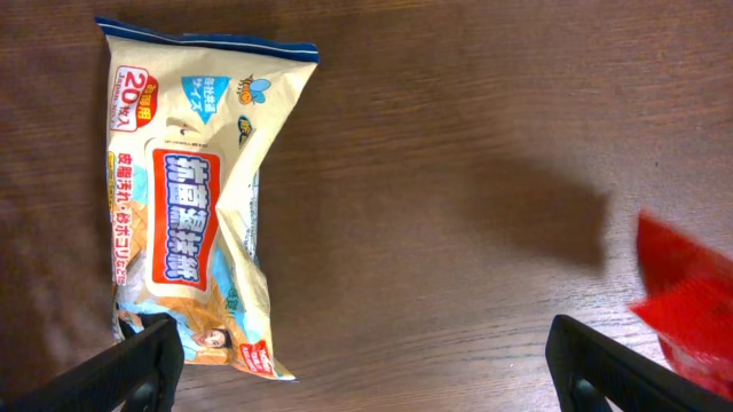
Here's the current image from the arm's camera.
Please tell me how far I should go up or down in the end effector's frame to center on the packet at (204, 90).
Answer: Up by 1.5in.
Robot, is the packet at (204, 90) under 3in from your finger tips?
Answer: No.
